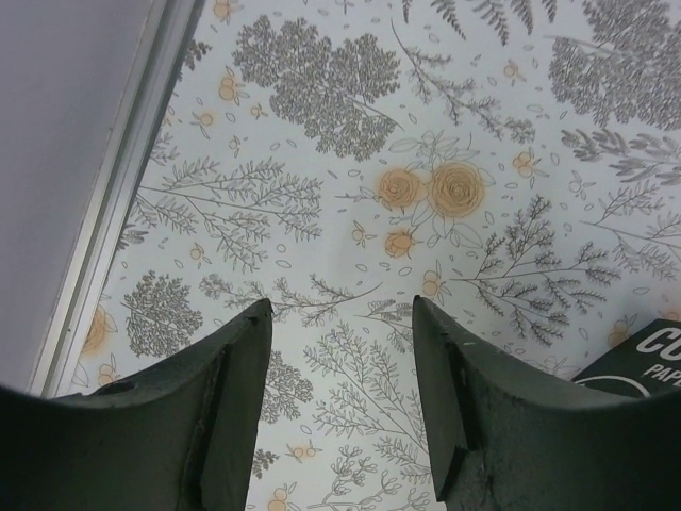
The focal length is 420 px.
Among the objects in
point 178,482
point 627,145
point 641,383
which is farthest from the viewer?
point 627,145

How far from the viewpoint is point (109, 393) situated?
0.071 m

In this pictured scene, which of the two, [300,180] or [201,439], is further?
[300,180]

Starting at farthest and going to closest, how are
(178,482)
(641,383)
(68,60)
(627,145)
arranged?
1. (627,145)
2. (68,60)
3. (641,383)
4. (178,482)

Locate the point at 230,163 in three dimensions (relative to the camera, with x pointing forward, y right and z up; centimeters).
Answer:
(29.9, -8.4, 6.7)

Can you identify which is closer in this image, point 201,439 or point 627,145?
point 201,439

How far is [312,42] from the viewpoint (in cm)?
29.8

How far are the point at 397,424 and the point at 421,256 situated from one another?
0.122 metres

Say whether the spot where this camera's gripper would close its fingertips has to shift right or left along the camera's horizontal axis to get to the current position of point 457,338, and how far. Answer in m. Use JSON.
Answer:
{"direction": "right", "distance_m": 0.030}

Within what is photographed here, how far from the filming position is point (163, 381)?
79 mm

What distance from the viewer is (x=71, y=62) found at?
273 millimetres

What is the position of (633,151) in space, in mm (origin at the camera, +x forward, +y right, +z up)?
(294, 204, 75)

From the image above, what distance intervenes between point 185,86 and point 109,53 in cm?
5.8

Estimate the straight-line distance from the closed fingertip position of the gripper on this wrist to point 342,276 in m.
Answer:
0.149

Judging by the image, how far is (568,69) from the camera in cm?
29.4

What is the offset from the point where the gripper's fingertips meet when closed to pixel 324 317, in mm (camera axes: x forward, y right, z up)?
(149, -14, -24)

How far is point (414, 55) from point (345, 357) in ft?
0.725

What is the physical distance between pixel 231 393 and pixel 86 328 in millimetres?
263

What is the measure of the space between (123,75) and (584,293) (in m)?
0.369

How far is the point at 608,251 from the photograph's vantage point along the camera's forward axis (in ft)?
0.966

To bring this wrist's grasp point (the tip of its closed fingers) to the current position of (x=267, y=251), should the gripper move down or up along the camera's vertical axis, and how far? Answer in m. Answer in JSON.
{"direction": "up", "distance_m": 0.023}

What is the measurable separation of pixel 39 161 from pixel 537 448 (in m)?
0.330

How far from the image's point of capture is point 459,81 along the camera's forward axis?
296mm

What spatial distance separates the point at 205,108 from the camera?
29.9cm

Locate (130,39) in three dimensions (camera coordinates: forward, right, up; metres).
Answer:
(0.300, -0.158, 0.158)

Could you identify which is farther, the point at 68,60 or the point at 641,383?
the point at 68,60

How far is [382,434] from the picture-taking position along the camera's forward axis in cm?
29.8
